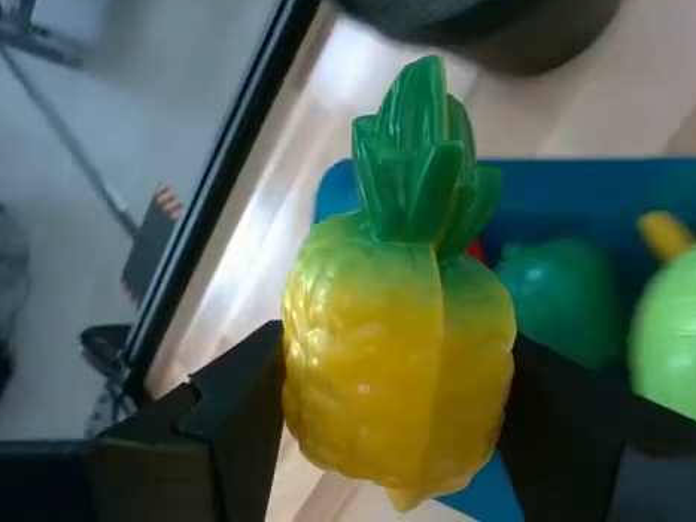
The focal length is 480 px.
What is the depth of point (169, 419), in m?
0.063
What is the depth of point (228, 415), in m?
0.066
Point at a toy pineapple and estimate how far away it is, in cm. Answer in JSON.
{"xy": [401, 343], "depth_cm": 7.6}
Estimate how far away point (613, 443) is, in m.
0.061
